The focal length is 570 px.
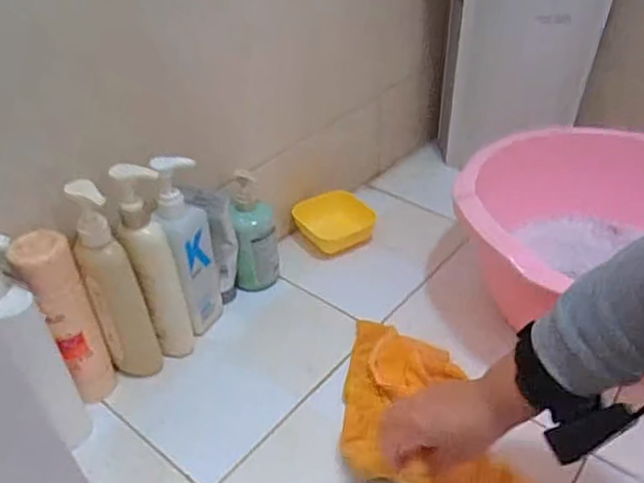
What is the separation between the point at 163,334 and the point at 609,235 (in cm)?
72.7

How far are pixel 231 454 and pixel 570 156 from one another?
0.684 metres

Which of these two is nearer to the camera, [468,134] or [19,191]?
[19,191]

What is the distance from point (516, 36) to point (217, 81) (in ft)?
1.846

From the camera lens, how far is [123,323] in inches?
26.68

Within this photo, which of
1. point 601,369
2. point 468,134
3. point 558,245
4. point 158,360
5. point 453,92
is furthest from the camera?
point 468,134

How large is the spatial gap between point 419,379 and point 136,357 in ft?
1.130

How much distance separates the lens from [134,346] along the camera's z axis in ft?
2.294

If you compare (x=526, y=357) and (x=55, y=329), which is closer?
(x=526, y=357)

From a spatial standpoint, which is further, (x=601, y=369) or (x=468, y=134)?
(x=468, y=134)

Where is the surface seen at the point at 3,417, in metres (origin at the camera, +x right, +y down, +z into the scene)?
(-0.295, 0.163, 0.543)

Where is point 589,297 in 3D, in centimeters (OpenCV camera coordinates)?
(19.7, 4.1, 40.8)

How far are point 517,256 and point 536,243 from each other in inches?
10.91

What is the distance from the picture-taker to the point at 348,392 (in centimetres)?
68.2

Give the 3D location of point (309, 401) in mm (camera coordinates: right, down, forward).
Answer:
(-14, 189, 671)

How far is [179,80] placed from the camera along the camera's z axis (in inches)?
41.72

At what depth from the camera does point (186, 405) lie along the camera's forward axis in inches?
27.00

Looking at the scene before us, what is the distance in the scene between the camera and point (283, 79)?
42.13 inches

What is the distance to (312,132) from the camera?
117.8 centimetres

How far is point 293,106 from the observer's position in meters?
1.143

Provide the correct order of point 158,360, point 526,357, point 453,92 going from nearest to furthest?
point 526,357
point 158,360
point 453,92

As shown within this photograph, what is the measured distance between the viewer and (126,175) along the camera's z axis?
608 millimetres

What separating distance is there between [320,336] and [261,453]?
186mm
